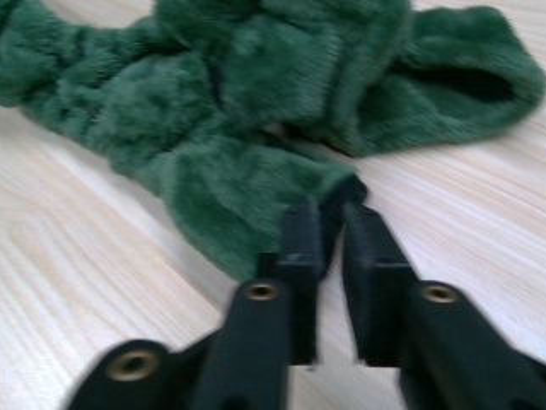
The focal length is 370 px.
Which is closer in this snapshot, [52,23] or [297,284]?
[297,284]

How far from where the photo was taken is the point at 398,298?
71 mm

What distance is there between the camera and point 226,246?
0.437 feet

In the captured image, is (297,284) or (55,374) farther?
(55,374)

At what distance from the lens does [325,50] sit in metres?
0.14

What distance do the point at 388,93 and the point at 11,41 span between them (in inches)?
7.64

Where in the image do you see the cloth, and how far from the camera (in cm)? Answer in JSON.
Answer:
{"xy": [222, 111], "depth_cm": 16.8}

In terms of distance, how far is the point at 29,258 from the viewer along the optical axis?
170 millimetres

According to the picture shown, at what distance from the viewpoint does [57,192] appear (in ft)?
0.62

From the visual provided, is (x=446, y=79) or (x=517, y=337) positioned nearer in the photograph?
(x=517, y=337)

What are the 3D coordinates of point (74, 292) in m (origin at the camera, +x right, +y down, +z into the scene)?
(-0.083, 0.037, 0.159)

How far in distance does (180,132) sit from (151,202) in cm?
3.6

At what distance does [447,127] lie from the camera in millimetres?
173

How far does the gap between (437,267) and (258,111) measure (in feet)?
0.32

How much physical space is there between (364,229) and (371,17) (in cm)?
9.1

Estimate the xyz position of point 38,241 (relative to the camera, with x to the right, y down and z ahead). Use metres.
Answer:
(-0.107, 0.017, 0.174)

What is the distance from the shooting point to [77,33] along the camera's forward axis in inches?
7.83

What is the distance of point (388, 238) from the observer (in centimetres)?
8.0
